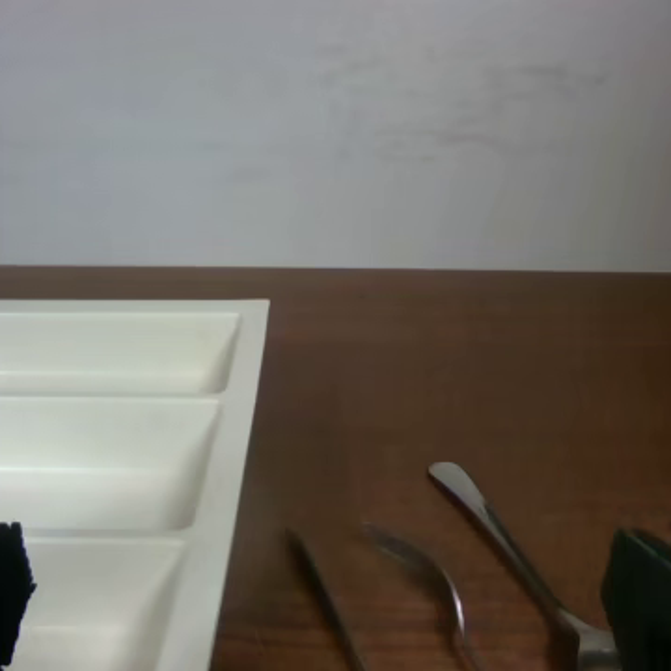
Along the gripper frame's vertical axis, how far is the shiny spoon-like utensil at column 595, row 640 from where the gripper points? 15.8cm down.
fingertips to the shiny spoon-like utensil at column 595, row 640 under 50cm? Yes.
